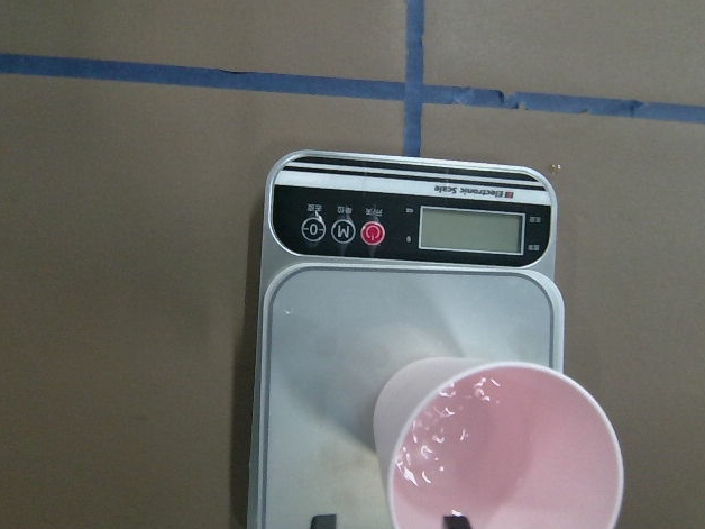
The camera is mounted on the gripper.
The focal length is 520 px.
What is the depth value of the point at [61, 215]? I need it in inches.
10.8in

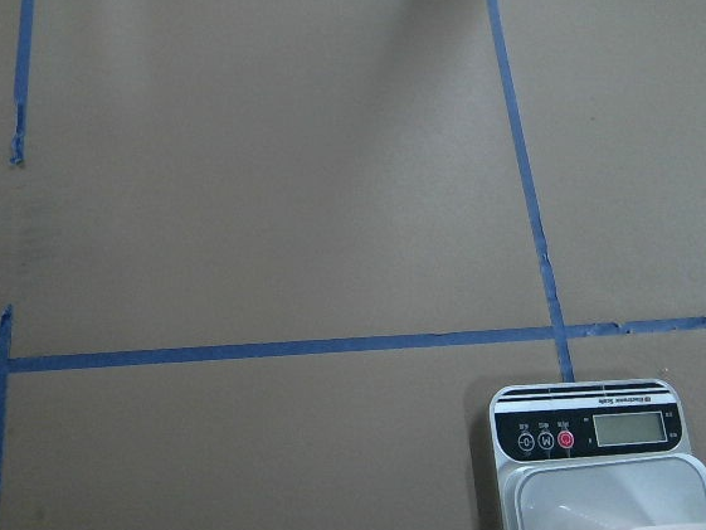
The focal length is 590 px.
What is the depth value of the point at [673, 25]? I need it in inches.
22.7in

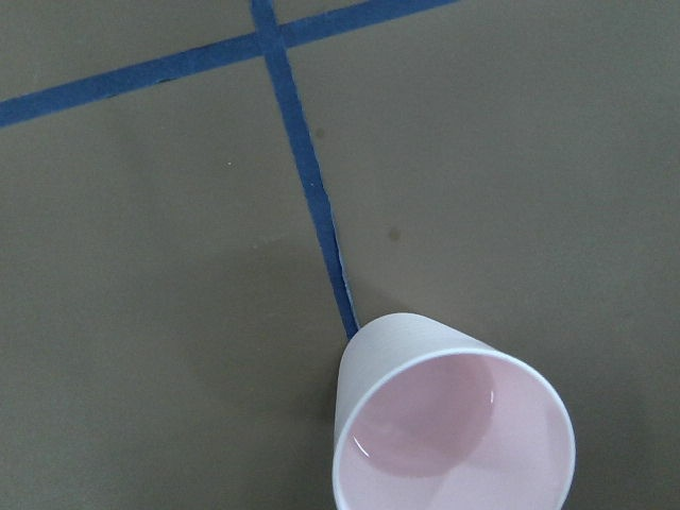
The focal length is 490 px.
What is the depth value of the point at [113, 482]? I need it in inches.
9.0in

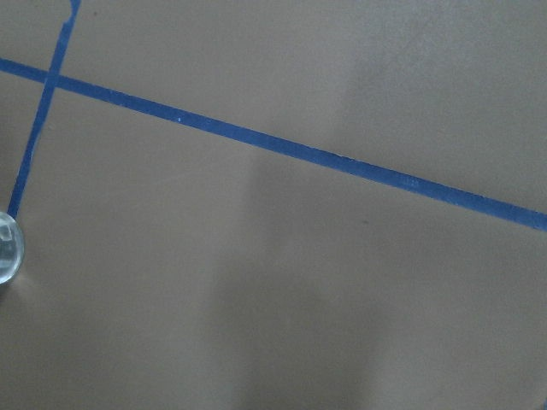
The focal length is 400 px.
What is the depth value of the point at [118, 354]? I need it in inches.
11.6in

